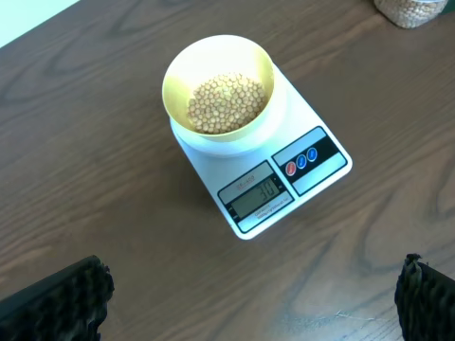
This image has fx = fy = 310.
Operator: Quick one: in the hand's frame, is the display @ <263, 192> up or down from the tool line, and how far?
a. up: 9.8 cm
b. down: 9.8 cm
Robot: b
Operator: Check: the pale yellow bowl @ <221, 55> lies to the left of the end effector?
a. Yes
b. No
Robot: a
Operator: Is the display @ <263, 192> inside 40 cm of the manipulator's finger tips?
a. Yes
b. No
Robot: a
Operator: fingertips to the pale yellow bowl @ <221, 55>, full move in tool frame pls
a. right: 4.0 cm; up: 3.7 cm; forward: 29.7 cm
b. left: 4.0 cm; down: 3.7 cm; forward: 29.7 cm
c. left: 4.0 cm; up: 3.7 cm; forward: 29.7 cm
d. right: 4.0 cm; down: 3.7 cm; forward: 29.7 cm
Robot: c
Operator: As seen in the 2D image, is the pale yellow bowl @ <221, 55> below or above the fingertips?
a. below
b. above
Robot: b
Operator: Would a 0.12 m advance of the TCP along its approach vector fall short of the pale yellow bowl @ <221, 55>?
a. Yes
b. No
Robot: a
